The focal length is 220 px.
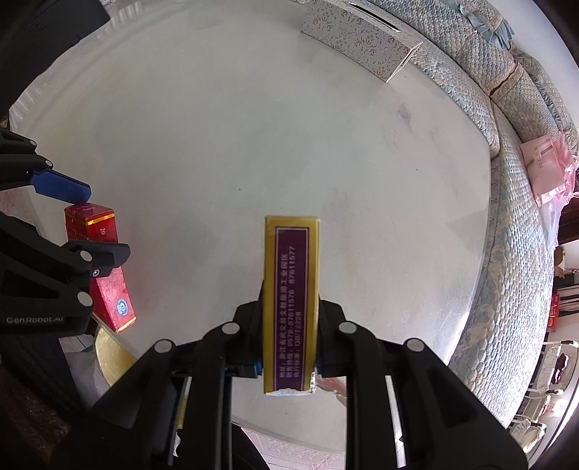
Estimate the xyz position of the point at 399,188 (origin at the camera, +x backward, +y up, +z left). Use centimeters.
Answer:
(-24.1, 5.2, -13.1)

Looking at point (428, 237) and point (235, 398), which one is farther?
point (428, 237)

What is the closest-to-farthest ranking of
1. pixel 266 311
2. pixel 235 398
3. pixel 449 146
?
pixel 266 311
pixel 235 398
pixel 449 146

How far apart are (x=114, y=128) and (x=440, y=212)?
43.1 centimetres

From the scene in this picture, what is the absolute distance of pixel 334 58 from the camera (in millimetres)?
280

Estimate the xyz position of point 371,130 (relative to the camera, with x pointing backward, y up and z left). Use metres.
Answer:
(-0.252, 0.130, -0.105)

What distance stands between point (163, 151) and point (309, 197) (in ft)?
0.520

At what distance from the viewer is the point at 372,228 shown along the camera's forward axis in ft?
0.722

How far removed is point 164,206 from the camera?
18.2 cm

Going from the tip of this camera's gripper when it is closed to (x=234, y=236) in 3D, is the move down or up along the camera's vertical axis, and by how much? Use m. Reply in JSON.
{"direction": "up", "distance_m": 0.033}

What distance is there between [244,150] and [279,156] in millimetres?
36

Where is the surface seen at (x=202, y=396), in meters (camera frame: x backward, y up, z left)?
(-0.042, -0.042, 0.022)

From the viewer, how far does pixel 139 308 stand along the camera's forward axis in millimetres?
158

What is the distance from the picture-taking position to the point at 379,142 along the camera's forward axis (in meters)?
0.250

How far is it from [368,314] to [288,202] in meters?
0.135

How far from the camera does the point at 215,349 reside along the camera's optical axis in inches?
2.42

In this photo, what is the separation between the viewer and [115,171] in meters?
0.176

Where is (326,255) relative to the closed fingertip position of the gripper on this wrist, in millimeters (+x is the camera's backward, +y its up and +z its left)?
(-75, 15, -33)

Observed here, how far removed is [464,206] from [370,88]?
0.234m

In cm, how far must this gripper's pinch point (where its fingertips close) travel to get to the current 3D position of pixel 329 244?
8.9

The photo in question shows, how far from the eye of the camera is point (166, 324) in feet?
0.530

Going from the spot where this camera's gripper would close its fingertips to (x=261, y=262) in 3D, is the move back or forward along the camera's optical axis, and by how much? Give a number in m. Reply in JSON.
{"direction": "forward", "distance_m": 0.061}

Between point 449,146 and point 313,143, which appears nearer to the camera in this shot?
point 313,143

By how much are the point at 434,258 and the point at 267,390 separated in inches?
9.95

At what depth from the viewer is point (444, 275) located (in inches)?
9.10

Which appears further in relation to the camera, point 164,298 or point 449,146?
point 449,146

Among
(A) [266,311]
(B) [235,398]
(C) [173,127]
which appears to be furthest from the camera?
(C) [173,127]
